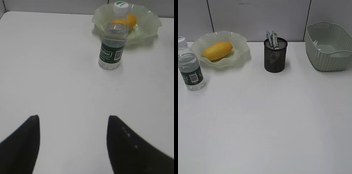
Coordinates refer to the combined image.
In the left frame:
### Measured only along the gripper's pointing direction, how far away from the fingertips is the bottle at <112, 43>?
13.2 in.

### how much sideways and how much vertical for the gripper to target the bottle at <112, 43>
Right by 4.0 in / up by 0.2 in.

